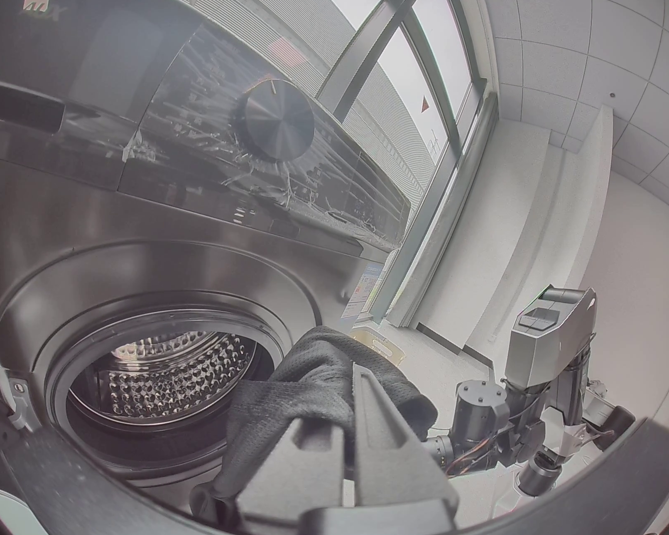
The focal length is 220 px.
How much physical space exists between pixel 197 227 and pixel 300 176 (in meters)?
0.091

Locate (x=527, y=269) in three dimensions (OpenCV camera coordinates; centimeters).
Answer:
(188.5, 4.3, 166.8)

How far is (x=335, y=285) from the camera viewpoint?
0.303 metres

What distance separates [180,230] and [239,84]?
0.355 feet

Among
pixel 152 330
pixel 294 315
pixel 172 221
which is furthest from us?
pixel 294 315

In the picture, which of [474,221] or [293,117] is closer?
[293,117]

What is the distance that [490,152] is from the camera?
1831 millimetres

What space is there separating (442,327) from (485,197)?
4.679 ft

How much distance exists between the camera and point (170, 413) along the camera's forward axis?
307 millimetres

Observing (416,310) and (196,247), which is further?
(416,310)

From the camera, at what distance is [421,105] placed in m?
1.215

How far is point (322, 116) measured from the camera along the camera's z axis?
16.9 cm

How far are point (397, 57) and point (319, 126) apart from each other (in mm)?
1330

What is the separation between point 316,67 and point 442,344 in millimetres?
2497

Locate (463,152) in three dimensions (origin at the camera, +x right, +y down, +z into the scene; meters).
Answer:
(1.274, -1.127, 1.761)

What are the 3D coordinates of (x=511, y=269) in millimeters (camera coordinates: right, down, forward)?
(1753, 39, 1758)

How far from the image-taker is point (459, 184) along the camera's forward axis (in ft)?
5.950

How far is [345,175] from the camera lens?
8.47 inches

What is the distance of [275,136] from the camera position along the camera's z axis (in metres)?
0.138

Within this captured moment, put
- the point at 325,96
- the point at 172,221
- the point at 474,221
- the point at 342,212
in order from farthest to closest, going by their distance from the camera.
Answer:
the point at 474,221
the point at 325,96
the point at 342,212
the point at 172,221

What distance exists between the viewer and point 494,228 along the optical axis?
1.809 metres

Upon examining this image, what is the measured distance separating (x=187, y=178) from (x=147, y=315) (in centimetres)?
11.6
